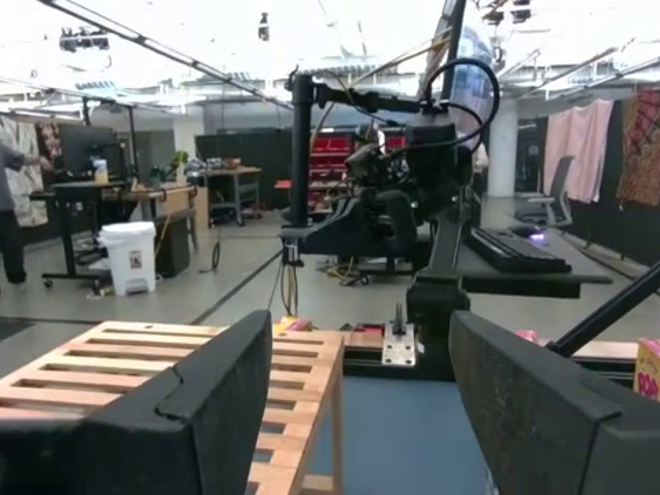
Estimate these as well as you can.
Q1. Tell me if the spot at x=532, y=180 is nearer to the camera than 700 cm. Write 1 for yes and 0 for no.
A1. 1

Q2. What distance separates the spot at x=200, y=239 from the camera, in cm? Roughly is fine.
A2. Somewhere near 557 cm.

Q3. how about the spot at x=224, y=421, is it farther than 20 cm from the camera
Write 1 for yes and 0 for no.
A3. 0

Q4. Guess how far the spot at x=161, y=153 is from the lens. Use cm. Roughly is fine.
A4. Roughly 532 cm from the viewpoint.

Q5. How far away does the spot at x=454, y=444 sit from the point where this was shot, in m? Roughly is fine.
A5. It's about 0.52 m away.

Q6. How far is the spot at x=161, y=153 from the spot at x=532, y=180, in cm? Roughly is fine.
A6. I'd say 440 cm.

